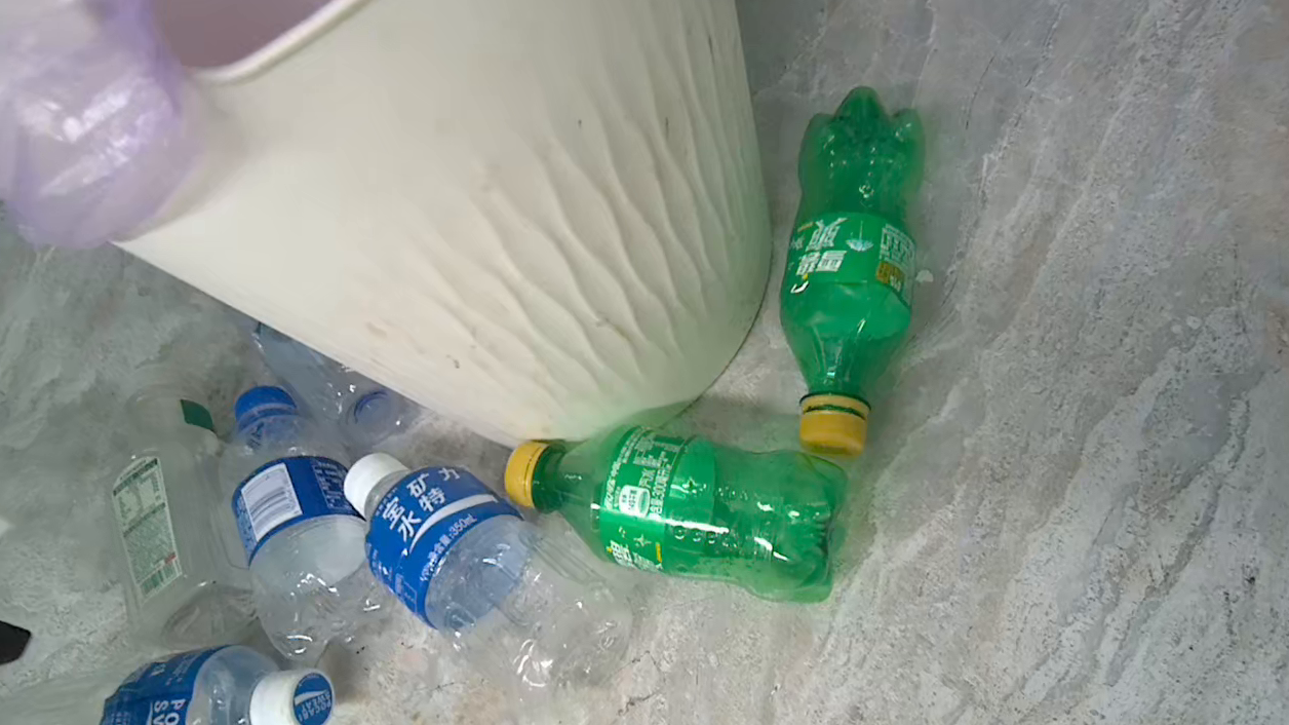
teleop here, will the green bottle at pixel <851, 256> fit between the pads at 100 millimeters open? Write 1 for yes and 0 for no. 1
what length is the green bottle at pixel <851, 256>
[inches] 6.4 inches
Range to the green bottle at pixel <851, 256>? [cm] 30.3 centimeters
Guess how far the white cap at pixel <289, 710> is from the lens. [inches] 12.6 inches
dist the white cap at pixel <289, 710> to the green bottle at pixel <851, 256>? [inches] 12.6 inches
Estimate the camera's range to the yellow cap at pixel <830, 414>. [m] 0.306 meters
